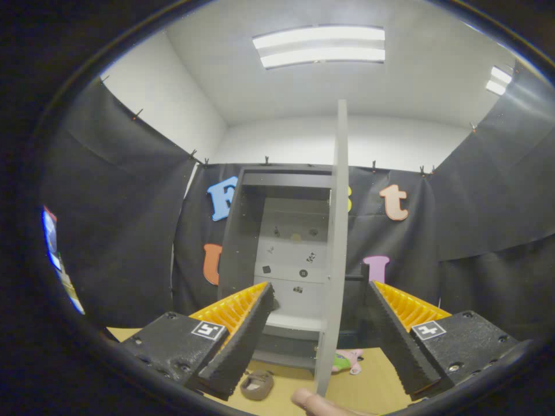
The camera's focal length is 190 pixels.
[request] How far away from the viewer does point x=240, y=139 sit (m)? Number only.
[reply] 2.5
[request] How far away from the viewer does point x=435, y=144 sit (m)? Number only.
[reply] 1.6
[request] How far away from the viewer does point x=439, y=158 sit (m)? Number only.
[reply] 1.5
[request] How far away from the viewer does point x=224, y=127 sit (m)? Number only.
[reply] 2.6
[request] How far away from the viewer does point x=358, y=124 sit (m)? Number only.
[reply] 2.1
